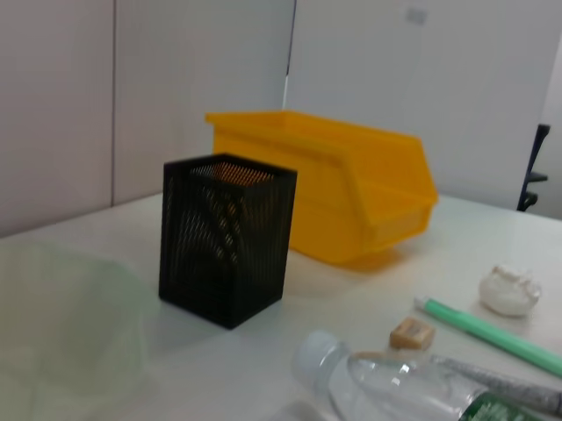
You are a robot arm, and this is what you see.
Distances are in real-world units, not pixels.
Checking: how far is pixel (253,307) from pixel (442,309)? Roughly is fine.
Roughly 15cm in a straight line.
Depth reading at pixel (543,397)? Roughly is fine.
Maybe 32cm.
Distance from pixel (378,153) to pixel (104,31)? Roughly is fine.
31cm
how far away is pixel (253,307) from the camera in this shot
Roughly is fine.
40cm.
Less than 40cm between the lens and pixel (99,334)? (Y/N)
Y
